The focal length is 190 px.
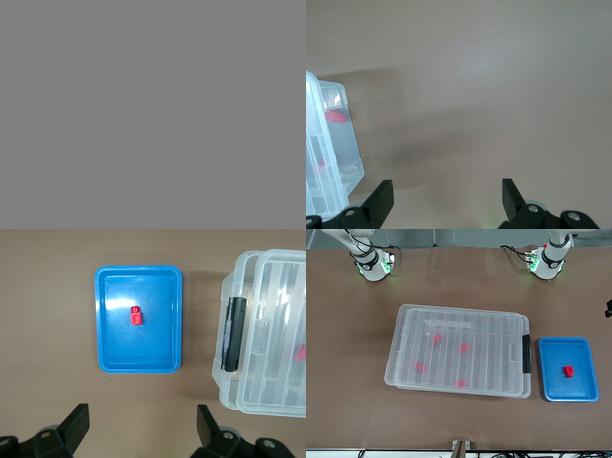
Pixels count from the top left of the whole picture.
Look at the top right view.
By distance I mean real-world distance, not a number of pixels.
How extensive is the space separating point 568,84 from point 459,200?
0.537 meters

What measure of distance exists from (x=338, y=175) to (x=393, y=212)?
0.975ft

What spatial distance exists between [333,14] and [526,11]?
1.928ft

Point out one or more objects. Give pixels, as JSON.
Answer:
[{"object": "clear box", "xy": [334, 157]}]

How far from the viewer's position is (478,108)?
1.976 ft

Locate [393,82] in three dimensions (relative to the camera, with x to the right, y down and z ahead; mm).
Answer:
(-215, -108, 593)

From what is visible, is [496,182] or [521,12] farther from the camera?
[496,182]

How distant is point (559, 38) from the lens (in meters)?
0.560

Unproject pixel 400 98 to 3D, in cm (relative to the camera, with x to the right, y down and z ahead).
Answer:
(-19.3, -5.6, 60.1)

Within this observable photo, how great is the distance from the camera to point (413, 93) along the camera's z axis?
1.964ft

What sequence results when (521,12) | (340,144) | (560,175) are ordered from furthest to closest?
(560,175) → (340,144) → (521,12)

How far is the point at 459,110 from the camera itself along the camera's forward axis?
0.605 m

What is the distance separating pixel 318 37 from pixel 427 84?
368 mm

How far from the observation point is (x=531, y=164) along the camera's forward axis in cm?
63.1

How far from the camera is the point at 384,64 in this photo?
23.00 inches

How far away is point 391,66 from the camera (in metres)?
0.585

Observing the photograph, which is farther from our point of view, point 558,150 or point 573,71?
point 558,150

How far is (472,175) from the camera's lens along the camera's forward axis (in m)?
0.642
